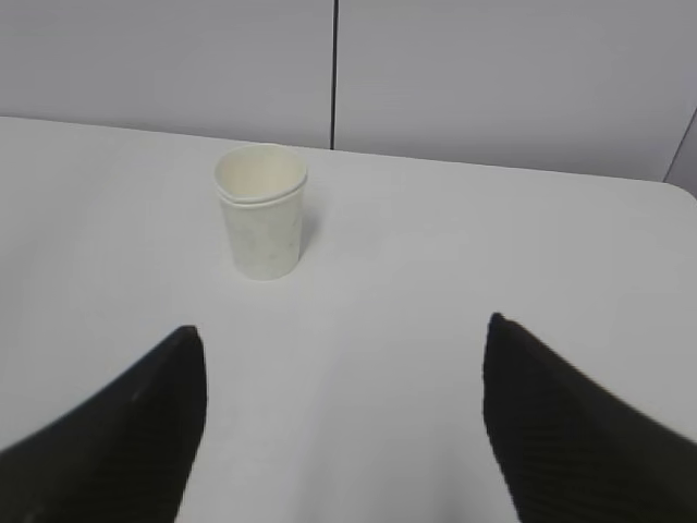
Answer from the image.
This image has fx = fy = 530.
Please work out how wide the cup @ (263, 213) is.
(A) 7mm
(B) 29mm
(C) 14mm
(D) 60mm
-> D
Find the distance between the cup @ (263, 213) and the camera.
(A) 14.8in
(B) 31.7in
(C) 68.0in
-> A
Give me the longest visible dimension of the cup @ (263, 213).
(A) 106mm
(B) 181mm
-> A
